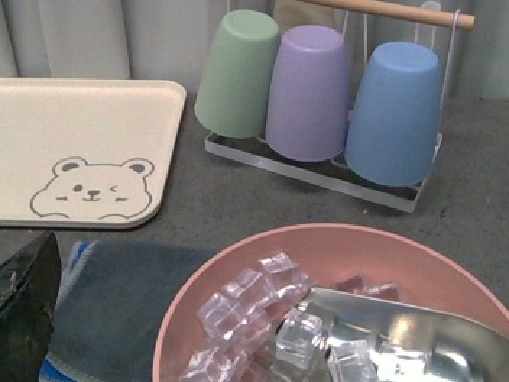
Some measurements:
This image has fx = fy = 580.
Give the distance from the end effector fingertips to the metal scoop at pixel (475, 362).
24.9 centimeters
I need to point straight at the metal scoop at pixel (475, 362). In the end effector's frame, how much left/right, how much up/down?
right by 11.4 centimeters, then down by 18.8 centimeters
